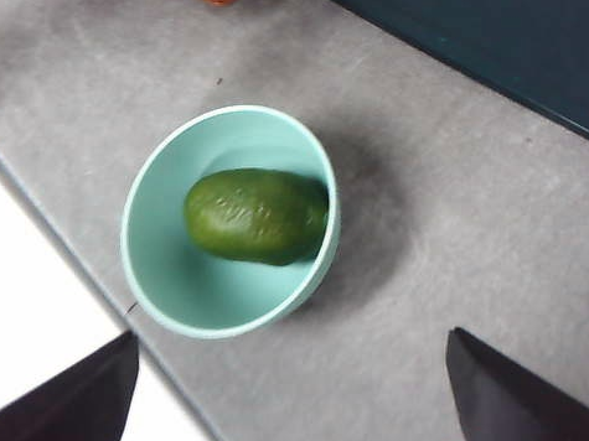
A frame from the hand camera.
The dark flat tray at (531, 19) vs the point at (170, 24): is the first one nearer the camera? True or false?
True.
